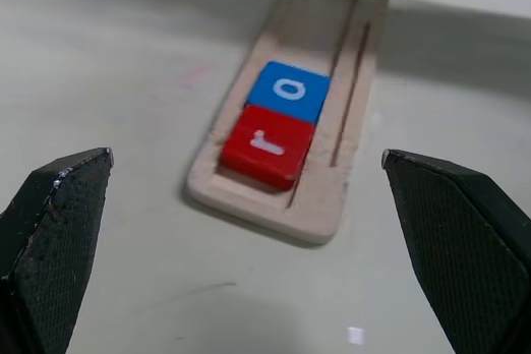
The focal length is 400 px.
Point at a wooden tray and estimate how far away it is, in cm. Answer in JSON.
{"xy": [323, 30], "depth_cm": 22.6}
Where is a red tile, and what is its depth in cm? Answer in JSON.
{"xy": [267, 146], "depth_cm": 16.4}
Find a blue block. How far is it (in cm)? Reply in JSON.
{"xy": [289, 91], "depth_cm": 18.5}
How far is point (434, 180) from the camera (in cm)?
8.1
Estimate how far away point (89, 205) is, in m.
0.087
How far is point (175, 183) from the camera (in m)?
0.163
